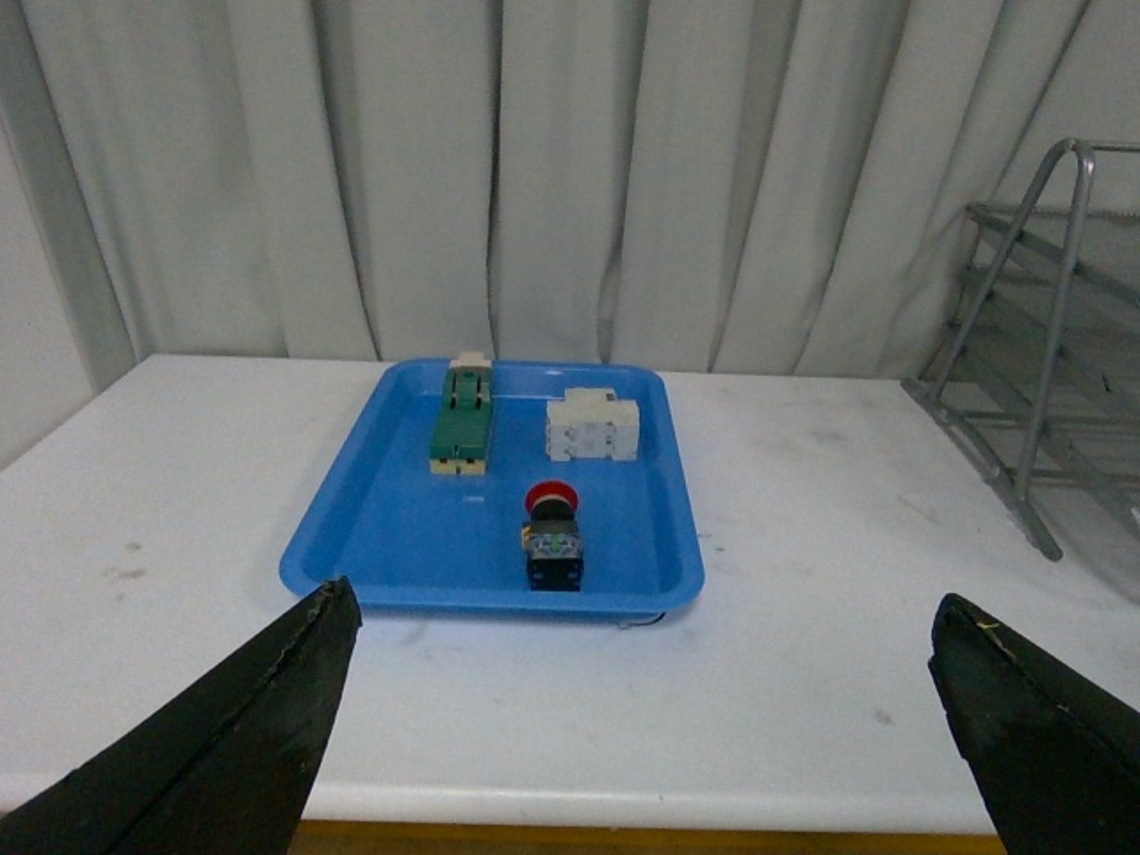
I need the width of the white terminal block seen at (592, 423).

74 millimetres

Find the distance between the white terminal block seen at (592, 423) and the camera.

578 millimetres

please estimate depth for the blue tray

502 millimetres

